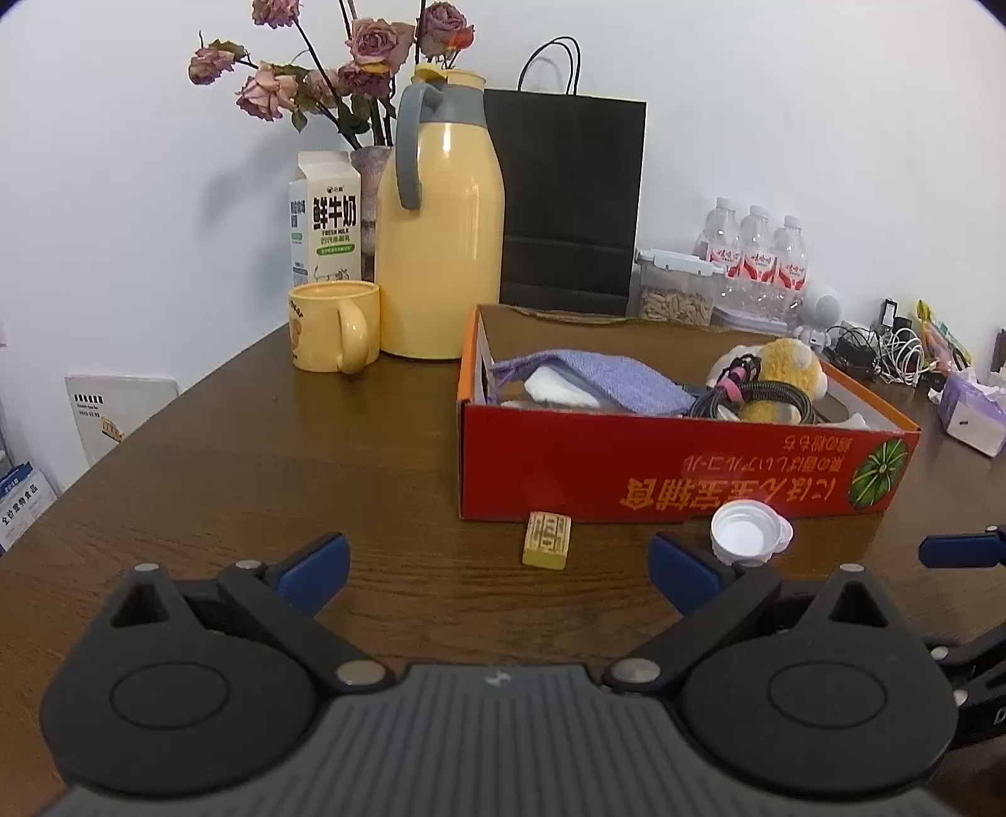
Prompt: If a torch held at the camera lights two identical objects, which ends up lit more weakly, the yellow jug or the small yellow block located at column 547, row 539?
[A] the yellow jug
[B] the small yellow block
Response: A

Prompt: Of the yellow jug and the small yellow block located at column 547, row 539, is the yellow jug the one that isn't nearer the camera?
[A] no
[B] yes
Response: B

